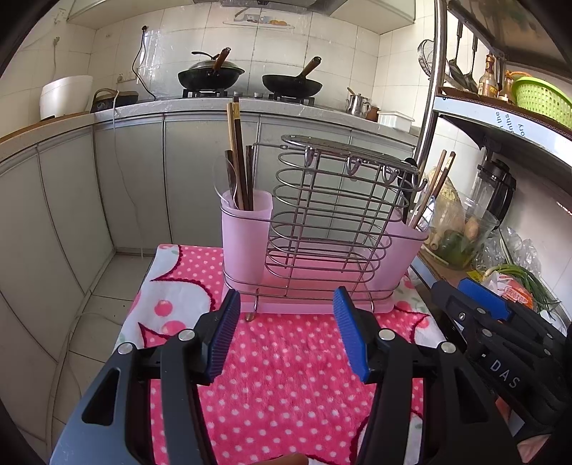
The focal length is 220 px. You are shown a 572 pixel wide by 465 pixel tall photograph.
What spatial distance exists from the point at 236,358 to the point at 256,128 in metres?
0.787

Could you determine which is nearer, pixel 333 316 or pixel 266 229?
pixel 266 229

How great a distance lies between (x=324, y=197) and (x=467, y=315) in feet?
3.031

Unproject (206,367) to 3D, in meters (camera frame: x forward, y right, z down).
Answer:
(0.063, -0.028, 0.046)

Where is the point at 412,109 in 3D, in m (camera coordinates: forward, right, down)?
(0.886, 0.667, -0.672)

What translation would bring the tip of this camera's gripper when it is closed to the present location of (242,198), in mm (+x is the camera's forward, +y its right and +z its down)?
(122, -51, -79)

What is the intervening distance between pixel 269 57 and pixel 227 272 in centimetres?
135.9

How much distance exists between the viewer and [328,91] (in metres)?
1.185

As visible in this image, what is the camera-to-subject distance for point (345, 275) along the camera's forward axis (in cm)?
34.8

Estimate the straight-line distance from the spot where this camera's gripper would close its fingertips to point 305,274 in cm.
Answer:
21.3

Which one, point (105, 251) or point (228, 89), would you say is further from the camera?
point (228, 89)

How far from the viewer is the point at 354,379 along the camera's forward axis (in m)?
0.231

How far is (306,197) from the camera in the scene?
3.194ft

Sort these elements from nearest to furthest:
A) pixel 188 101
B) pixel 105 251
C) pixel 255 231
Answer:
1. pixel 255 231
2. pixel 188 101
3. pixel 105 251

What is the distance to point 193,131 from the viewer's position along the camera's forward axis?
732 mm

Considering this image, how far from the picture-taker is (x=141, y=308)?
0.859 feet

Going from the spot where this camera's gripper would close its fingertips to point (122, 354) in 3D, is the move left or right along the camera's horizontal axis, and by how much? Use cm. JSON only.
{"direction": "left", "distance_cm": 6.0}

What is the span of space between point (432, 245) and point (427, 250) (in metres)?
0.018

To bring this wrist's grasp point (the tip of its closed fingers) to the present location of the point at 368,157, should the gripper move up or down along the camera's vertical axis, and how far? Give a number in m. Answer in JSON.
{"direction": "up", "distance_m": 0.107}

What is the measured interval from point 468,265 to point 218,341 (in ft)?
1.944

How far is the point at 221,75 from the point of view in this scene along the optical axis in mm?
770

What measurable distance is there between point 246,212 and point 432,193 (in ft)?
0.833

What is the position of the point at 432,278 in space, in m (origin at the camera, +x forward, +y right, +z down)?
(0.412, 0.331, 0.097)

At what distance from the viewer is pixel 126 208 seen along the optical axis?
2.724 ft

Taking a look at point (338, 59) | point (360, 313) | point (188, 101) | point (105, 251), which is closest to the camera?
point (360, 313)

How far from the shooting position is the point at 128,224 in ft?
2.872

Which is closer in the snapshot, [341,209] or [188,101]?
[188,101]
